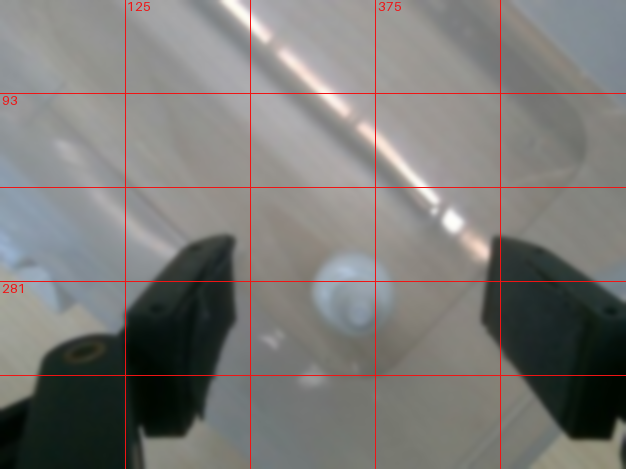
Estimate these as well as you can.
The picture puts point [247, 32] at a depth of 8.1 inches.
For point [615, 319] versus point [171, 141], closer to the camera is point [615, 319].
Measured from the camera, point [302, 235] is 8.1 inches away.
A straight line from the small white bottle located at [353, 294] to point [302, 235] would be 1.5 inches long.
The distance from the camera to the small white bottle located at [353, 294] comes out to 8.1 inches.
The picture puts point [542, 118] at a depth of 8.0 inches.
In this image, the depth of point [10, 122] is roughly 8.3 inches.
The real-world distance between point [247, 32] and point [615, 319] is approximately 7.7 inches.
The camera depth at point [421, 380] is 8.1 inches.
